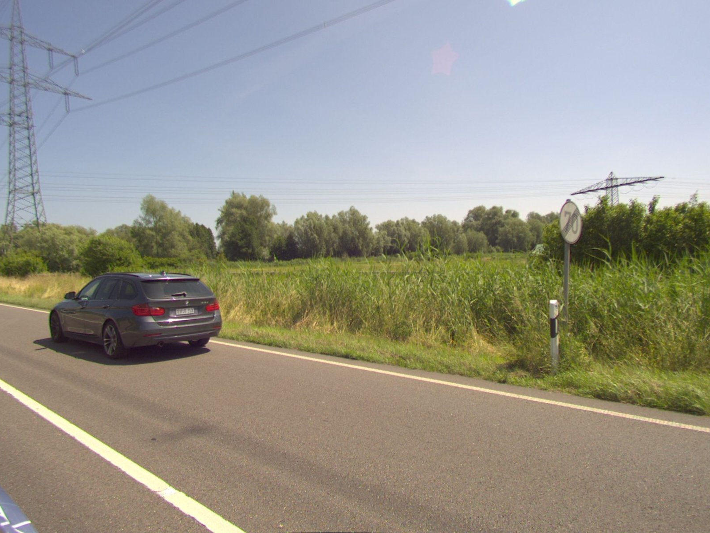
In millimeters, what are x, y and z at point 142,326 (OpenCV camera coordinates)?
(-3264, 900, 6662)

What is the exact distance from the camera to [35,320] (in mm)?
13428

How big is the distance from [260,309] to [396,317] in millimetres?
3727

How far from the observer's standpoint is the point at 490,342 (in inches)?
335

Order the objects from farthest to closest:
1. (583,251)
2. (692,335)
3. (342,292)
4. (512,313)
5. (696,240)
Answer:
(583,251), (696,240), (342,292), (512,313), (692,335)

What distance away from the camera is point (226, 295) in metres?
6.44

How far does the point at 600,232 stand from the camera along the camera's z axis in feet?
49.9

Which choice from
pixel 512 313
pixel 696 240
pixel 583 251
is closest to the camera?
pixel 512 313

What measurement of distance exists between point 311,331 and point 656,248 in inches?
407

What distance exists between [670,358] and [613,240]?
8004 millimetres

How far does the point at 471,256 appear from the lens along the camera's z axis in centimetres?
1014

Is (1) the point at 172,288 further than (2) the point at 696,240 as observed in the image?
No

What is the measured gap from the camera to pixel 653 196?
1392 centimetres

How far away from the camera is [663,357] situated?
715 cm

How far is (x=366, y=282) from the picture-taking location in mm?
11256

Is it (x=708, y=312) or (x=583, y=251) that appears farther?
(x=583, y=251)

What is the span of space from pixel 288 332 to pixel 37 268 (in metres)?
57.4

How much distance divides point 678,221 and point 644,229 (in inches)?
33.0

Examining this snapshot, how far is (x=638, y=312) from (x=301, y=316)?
23.3ft

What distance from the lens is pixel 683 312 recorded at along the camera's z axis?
22.6 feet

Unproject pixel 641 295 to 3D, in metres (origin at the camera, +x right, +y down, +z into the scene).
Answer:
(4.53, 0.44, 7.22)

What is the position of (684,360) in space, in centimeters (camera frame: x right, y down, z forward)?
(469, 131, 653)
